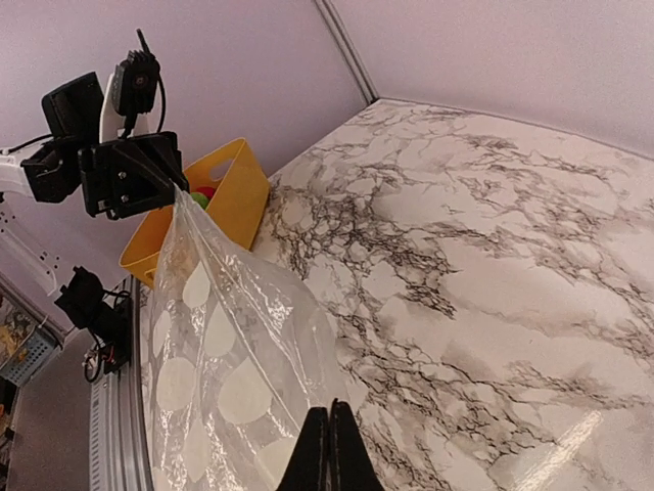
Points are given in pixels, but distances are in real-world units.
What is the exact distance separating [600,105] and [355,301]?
41.4cm

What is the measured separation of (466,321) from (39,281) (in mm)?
636

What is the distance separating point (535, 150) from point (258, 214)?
46.0 centimetres

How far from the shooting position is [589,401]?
0.190 m

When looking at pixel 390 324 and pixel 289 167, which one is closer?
pixel 390 324

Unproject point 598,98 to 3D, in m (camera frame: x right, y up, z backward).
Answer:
(0.365, 0.188, -0.332)

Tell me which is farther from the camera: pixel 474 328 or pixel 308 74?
pixel 308 74

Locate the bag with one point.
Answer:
(220, 348)

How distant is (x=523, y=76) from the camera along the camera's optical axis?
424 millimetres

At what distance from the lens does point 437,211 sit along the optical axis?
422 mm

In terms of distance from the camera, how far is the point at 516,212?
1.163 feet

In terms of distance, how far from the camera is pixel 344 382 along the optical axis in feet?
1.033

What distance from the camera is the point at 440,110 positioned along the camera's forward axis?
0.604 metres

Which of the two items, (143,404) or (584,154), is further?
(143,404)

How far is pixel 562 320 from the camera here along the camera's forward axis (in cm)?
24.7

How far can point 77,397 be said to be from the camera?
51.5 centimetres

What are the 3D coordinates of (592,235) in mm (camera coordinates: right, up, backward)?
(275, 7, -280)

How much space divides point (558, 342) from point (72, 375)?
32.35 inches
